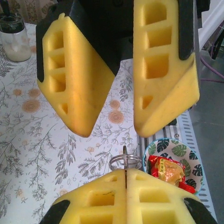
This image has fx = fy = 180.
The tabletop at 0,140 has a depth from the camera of 38 cm.
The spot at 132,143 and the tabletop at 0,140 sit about 27 cm from each other.
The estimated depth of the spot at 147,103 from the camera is 8 cm.
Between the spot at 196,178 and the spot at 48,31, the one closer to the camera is the spot at 48,31.
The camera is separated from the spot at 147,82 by 8 cm.
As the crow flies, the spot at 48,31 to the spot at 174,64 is 7 cm.
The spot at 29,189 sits 33 cm from the camera.
